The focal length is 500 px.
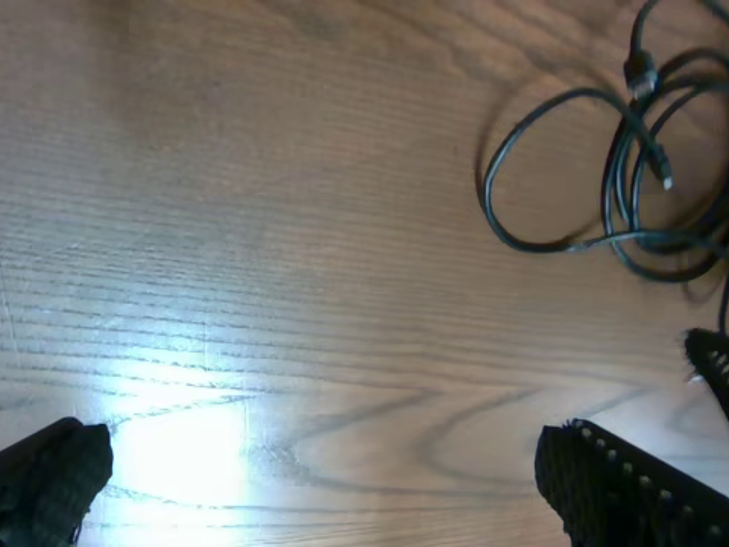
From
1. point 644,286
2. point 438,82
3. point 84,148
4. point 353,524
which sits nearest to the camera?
point 84,148

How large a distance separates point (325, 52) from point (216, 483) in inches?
9.14

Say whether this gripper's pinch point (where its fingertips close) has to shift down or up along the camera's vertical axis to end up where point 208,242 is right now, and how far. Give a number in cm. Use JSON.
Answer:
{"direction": "up", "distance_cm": 4.9}

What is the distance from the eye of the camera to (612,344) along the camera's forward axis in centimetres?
36.0

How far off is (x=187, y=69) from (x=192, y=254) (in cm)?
8.1

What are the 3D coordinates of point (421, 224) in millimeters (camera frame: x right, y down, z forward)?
(30, -27, 270)

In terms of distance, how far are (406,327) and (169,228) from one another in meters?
0.141

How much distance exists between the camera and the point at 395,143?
25.0 cm

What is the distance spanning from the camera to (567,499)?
9.9cm

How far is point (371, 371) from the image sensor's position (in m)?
0.287

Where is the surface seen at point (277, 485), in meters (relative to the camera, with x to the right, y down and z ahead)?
(-0.052, 0.124, 0.286)

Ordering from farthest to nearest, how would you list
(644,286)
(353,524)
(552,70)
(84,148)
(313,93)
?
(644,286) → (353,524) → (552,70) → (313,93) → (84,148)

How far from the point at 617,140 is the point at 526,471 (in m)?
0.234

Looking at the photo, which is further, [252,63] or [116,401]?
[116,401]

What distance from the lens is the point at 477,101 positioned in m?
0.261

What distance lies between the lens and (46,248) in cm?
20.1

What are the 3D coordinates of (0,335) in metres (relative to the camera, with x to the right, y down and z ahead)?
(-0.160, 0.027, 0.203)

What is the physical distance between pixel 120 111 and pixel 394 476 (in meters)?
0.261

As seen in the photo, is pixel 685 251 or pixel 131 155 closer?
pixel 131 155

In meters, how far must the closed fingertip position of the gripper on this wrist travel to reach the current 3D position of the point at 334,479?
0.226

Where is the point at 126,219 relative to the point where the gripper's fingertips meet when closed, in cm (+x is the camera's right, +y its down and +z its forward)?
(-9.7, -5.8, 11.5)

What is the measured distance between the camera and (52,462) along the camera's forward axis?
8.1 centimetres

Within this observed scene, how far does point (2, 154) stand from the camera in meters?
0.185

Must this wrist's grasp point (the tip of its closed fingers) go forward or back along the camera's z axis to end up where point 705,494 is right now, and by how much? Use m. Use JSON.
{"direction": "back", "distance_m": 0.025}

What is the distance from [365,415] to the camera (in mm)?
295

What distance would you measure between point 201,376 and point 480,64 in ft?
0.699

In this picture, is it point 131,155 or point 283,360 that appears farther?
point 283,360
